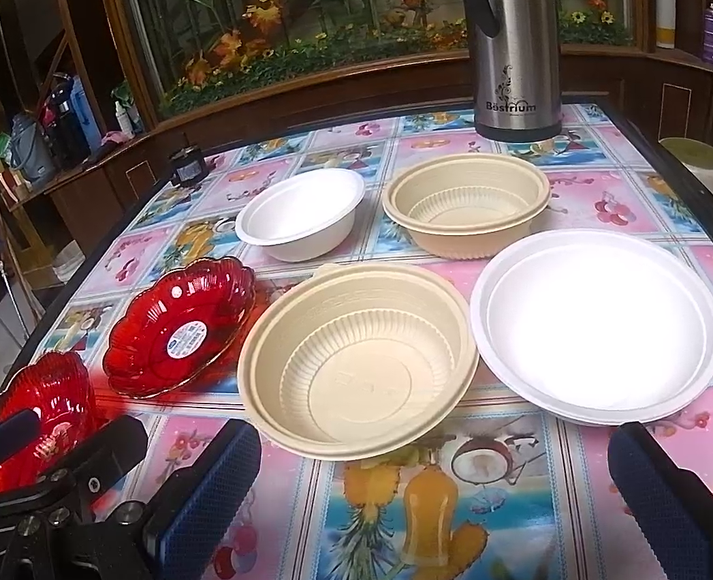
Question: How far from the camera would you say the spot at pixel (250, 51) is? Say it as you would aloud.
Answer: one thousand two hundred forty-eight millimetres

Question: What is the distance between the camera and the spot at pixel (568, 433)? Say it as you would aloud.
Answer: two hundred six millimetres

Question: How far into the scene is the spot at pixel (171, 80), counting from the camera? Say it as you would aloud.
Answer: one thousand three hundred seventy-five millimetres

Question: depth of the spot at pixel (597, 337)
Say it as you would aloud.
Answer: two hundred forty-one millimetres

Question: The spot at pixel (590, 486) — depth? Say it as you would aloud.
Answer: one hundred seventy-seven millimetres

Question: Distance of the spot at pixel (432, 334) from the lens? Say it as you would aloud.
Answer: two hundred seventy-six millimetres

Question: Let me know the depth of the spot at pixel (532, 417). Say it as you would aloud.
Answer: two hundred twenty-one millimetres

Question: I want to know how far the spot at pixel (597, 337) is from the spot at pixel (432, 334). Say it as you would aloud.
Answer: one hundred twelve millimetres

